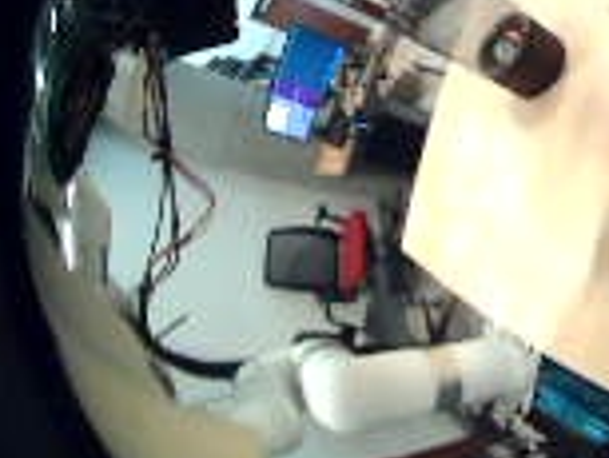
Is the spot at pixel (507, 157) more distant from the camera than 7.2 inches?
yes
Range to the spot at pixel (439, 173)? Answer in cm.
61.1 centimetres
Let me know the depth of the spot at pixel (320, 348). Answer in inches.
17.8 inches
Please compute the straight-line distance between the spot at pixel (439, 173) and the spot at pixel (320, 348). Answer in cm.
41.4 centimetres
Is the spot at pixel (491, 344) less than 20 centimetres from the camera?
no
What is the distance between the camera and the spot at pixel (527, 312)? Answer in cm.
33.7 centimetres
